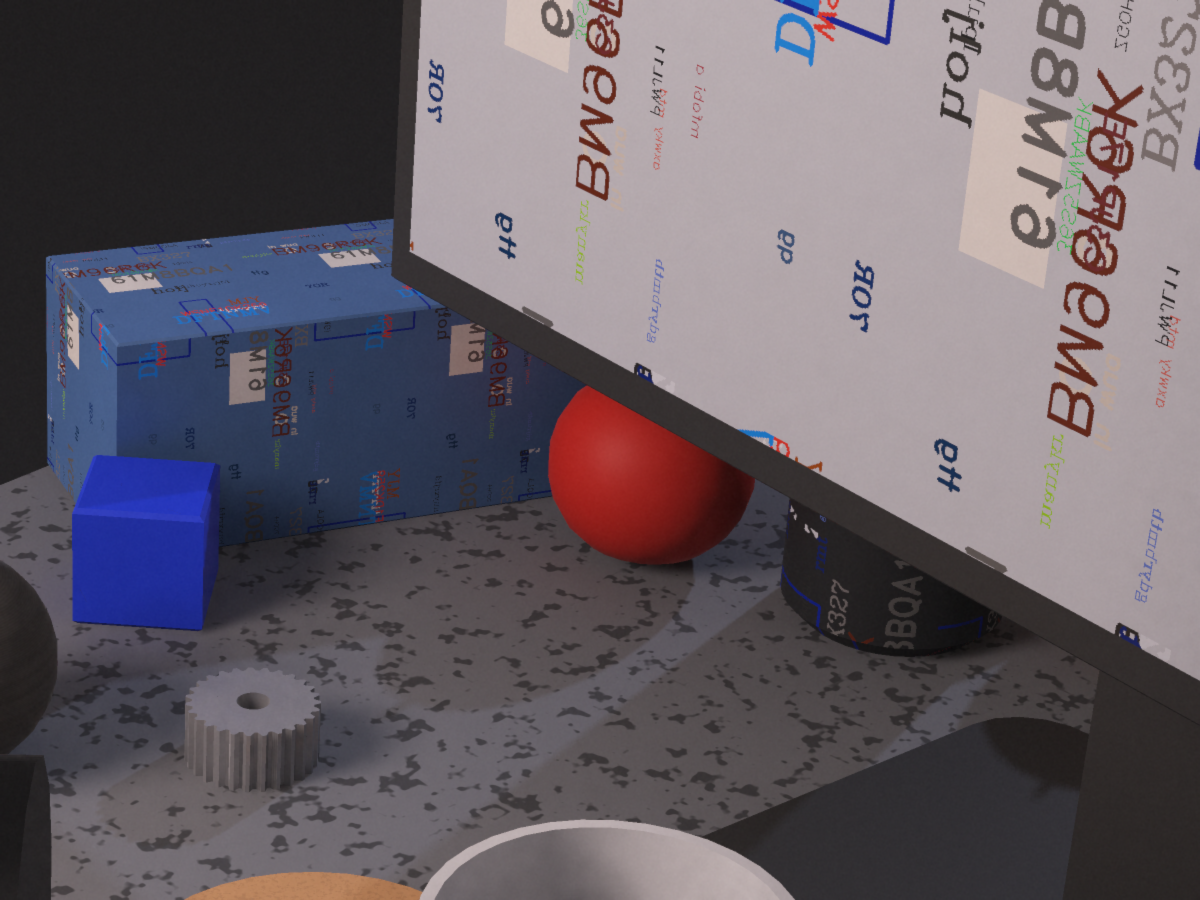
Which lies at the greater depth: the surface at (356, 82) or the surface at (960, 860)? The surface at (356, 82)
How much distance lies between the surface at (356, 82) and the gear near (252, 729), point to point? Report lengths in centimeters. 298.2 centimetres
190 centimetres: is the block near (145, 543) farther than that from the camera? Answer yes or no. No
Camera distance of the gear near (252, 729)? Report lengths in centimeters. 81.7 centimetres
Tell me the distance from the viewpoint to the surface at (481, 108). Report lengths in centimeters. 86.3 centimetres
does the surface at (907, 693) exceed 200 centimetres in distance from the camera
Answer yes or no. No
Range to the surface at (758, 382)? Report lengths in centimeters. 79.9 centimetres
